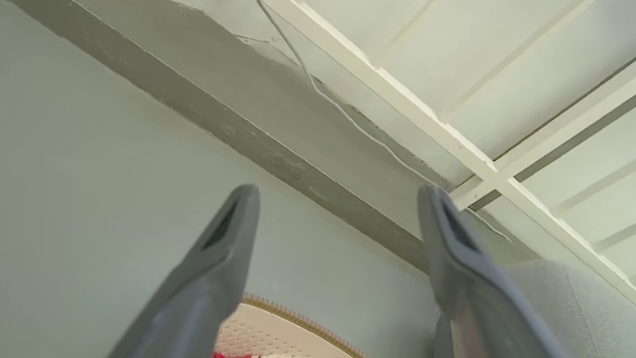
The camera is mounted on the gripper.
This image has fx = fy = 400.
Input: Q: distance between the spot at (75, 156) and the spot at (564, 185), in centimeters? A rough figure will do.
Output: Looks like 113 centimeters.
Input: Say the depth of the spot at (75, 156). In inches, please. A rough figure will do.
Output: 22 inches, roughly.
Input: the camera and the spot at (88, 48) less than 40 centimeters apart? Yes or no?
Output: no
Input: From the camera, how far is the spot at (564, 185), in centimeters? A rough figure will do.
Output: Around 106 centimeters.
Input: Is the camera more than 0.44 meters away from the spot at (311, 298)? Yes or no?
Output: yes
